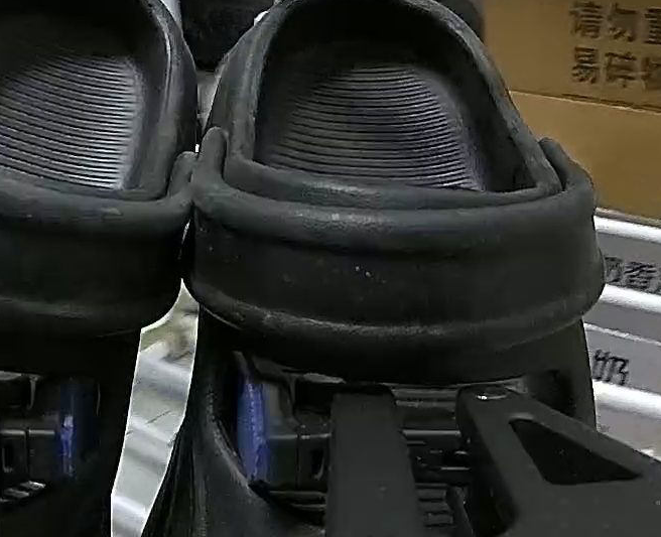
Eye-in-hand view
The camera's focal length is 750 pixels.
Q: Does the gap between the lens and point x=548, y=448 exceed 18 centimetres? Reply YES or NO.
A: NO
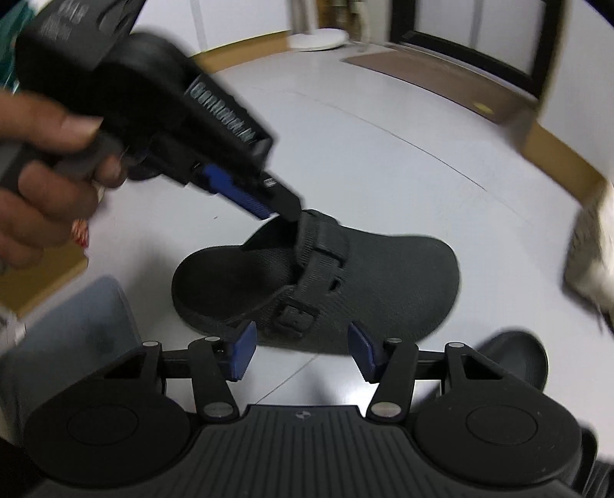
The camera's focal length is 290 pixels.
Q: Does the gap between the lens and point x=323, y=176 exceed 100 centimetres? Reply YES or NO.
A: NO
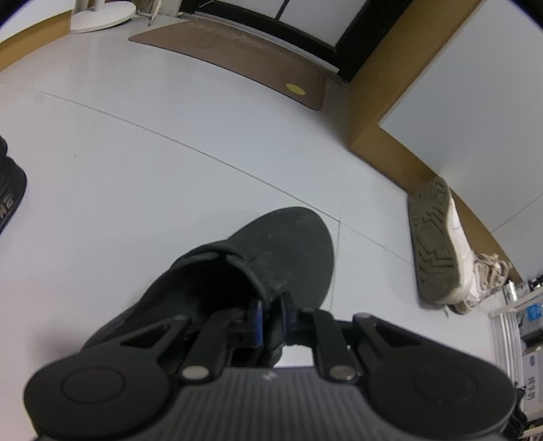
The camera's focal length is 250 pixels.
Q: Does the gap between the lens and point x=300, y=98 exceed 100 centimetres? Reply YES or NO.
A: NO
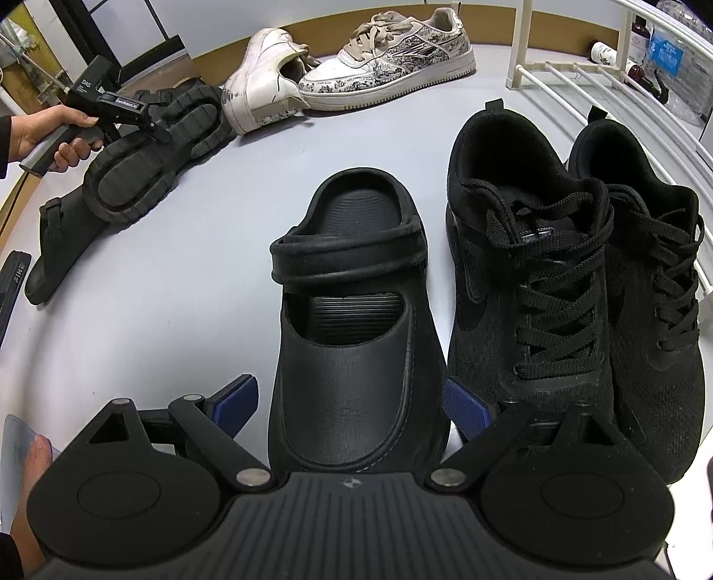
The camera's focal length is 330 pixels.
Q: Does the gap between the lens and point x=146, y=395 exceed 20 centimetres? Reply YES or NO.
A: YES
